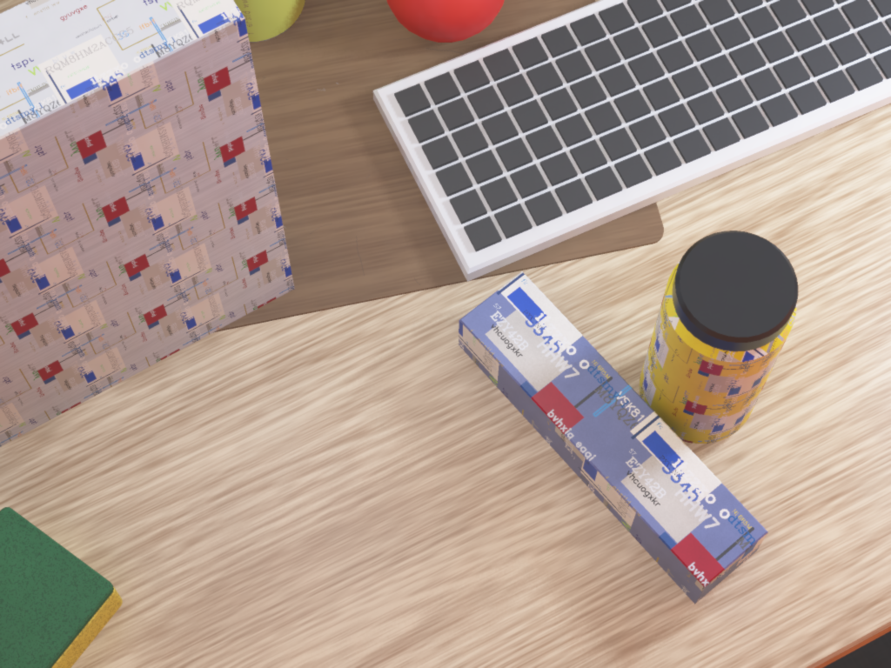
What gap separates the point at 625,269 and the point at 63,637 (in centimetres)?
36.7

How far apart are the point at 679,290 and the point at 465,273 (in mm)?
182

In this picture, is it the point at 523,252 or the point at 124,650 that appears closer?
the point at 124,650

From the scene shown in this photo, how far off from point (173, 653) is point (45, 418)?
0.485 ft

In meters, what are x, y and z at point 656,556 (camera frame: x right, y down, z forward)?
(0.111, 0.117, 0.915)

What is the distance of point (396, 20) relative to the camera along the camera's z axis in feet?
3.447

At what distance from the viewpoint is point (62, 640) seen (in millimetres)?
871

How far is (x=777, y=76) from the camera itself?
3.347 ft

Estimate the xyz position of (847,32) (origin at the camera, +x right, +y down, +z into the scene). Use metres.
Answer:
(0.238, -0.179, 1.032)

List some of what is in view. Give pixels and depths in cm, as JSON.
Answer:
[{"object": "box", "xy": [610, 437], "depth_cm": 91.1}]

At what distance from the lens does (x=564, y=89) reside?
39.88 inches

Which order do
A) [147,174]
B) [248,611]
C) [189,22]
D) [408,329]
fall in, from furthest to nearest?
[408,329] → [248,611] → [147,174] → [189,22]

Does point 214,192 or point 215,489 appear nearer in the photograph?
point 214,192

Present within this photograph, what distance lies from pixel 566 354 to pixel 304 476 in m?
0.156

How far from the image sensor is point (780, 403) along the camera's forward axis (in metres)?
0.958

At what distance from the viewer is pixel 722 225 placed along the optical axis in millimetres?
1000

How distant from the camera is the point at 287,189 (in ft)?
3.300

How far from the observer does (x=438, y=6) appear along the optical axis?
0.993m
